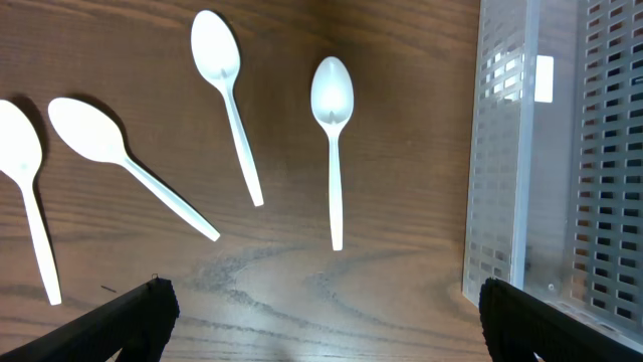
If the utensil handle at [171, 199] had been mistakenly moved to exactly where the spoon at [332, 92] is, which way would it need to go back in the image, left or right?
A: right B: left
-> B
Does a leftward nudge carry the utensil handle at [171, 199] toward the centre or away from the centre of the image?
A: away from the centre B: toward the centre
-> A
